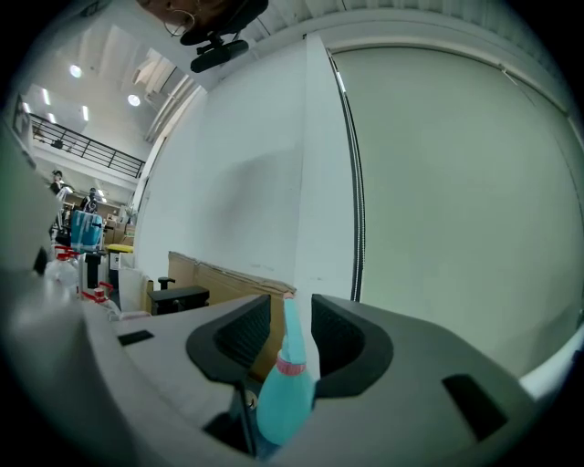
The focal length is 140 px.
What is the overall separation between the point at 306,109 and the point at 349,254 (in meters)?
0.357

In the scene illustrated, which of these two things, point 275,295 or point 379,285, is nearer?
point 275,295

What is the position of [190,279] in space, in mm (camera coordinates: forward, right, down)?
(356, -315, 150)

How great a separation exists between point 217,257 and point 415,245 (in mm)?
472

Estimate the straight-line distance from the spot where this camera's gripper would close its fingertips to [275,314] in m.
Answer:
0.130

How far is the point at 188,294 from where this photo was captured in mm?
185

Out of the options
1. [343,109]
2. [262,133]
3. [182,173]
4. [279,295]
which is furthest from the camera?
[182,173]

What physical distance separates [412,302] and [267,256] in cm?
31.4

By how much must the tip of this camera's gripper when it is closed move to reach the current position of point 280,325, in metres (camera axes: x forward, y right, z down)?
(0.090, -0.012, 0.098)

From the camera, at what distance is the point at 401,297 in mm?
218

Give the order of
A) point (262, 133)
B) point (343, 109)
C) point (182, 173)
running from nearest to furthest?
point (343, 109) → point (262, 133) → point (182, 173)

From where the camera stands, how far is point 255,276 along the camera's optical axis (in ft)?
0.842

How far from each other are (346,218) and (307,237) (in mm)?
68

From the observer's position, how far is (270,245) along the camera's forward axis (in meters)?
0.278

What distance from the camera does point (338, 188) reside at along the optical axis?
0.212 metres

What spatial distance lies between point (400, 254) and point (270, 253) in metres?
0.265

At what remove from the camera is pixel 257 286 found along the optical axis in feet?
0.766

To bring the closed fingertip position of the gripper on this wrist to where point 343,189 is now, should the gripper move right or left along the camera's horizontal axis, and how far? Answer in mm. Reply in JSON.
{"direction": "right", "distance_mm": 88}

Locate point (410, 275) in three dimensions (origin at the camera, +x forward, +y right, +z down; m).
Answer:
(0.219, 0.235, 0.090)

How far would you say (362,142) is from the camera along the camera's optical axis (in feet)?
1.016

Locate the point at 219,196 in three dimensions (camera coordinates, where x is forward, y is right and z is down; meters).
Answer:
(0.397, -0.229, -0.108)

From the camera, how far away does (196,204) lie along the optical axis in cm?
46.0

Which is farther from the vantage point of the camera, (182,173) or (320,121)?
(182,173)

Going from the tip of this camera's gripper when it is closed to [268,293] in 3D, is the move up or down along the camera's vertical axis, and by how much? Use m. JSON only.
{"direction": "down", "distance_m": 0.052}

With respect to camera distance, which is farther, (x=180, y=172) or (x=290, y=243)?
(x=180, y=172)

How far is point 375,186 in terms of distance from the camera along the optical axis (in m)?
0.283

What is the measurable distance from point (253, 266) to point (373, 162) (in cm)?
37.8
